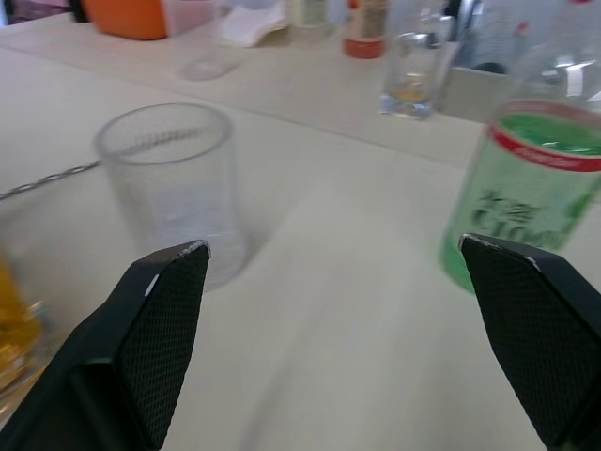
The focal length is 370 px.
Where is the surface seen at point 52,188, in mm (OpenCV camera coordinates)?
(-202, -29, 294)

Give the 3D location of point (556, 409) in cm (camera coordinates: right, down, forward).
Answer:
(4.6, 3.3, 6.6)

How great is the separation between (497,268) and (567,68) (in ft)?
0.42

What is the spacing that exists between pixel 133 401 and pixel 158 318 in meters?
0.01

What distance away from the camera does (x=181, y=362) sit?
0.257 feet

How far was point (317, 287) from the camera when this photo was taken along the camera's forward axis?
228 millimetres

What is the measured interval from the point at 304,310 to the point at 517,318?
14.9 centimetres

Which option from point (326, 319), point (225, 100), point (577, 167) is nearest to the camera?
point (577, 167)

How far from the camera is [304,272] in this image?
0.24 metres

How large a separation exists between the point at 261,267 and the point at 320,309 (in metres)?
0.05

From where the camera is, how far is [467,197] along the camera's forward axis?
8.22 inches

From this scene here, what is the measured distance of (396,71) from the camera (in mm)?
387

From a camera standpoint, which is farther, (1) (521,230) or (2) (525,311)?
(1) (521,230)

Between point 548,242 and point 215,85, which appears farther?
point 215,85

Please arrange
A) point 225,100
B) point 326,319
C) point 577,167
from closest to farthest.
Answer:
point 577,167, point 326,319, point 225,100

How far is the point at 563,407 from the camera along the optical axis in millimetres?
64

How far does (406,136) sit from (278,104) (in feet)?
0.49

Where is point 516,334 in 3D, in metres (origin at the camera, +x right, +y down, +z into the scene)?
(0.045, 0.023, 0.077)

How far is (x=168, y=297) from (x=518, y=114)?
0.17 meters

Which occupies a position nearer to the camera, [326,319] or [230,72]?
[326,319]

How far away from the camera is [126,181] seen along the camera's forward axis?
0.16m

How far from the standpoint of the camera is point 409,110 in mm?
396

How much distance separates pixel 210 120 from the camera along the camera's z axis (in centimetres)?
20.2
